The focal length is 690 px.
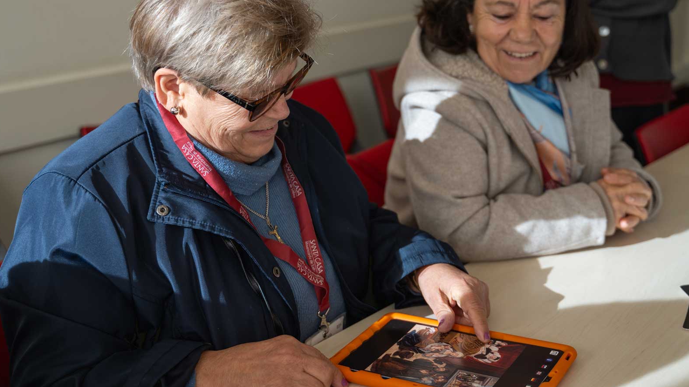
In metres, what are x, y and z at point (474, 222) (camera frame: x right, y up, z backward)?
(0.32, -0.07, -1.71)

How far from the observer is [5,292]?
1169 mm

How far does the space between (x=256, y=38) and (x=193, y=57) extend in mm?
115

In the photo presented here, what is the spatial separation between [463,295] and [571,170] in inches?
32.5

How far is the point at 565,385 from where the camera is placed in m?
1.16

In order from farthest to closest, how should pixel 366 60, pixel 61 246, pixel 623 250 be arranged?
1. pixel 366 60
2. pixel 623 250
3. pixel 61 246

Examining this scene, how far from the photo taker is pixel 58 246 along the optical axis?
117cm

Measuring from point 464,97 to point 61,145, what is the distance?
1.63m

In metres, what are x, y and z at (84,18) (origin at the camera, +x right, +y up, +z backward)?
(-0.98, 0.66, -2.61)

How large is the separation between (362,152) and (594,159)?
72 centimetres

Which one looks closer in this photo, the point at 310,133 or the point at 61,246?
the point at 61,246

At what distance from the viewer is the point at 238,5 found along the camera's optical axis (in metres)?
1.19

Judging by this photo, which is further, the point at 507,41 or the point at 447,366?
the point at 507,41

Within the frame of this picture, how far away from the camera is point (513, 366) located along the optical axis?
1.19 metres

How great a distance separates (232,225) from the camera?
1.30 meters

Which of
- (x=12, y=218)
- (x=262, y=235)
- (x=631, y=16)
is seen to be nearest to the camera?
(x=262, y=235)

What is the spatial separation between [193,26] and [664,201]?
4.80ft

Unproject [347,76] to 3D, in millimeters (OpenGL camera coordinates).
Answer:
(20, 654, -3843)

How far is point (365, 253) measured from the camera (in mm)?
1629

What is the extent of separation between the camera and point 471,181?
5.80ft

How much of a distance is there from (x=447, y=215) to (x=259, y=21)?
0.77 meters

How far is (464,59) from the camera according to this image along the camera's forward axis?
6.31 ft

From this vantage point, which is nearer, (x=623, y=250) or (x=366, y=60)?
(x=623, y=250)
